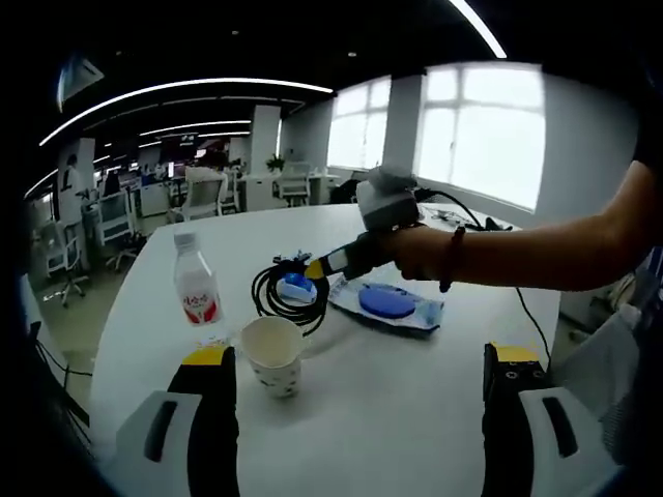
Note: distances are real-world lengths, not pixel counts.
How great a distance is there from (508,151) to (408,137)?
143.6 centimetres

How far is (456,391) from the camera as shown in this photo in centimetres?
22.9

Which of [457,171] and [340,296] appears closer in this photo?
[340,296]

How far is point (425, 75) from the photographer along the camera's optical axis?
222.0cm

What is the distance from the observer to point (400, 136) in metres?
2.836

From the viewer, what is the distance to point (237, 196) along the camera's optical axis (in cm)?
274.6

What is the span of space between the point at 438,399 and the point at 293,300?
29.5cm

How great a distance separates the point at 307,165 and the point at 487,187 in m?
2.578

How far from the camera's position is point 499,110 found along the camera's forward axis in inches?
65.15

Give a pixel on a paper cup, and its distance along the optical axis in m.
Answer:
(272,354), 0.198 m

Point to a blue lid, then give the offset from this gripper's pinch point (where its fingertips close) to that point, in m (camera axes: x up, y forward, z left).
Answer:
(386, 300), offset (-0.034, 0.276, -0.066)

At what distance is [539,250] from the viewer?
0.155 metres

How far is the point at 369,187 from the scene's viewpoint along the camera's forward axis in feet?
0.802

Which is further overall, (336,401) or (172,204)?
(172,204)

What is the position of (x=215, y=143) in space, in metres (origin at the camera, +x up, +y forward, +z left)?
(3.160, 4.699, 3.846)

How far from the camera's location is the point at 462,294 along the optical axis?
0.460 meters

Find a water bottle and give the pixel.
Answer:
[196, 291]

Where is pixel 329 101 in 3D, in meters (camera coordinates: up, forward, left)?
(3.470, 4.061, 0.512)

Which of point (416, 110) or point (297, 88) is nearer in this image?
point (416, 110)

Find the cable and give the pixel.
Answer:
(279, 297)

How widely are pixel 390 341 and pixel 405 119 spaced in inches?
127.76
